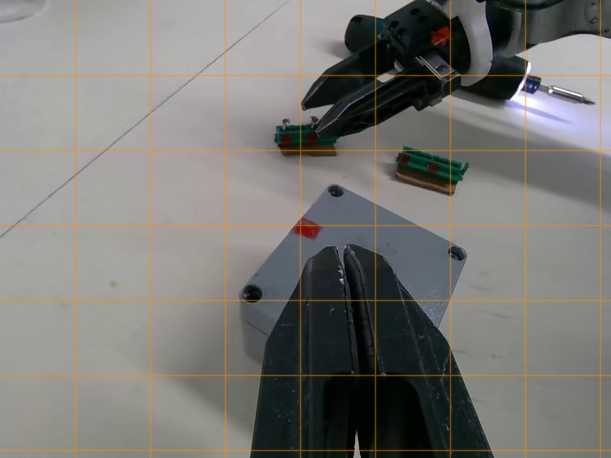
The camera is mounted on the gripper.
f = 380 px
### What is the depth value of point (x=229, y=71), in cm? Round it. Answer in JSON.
{"estimate_cm": 32}

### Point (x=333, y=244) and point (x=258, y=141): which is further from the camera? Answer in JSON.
{"estimate": "point (x=258, y=141)"}

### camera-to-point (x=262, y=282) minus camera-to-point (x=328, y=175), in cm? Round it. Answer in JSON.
{"estimate_cm": -11}

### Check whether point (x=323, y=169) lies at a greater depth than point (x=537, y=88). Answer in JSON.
{"estimate": false}

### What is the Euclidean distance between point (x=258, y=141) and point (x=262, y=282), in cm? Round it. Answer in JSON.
{"estimate_cm": 15}

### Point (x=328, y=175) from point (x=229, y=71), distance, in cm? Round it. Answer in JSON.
{"estimate_cm": 14}

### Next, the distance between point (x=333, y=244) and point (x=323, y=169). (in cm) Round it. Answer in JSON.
{"estimate_cm": 11}

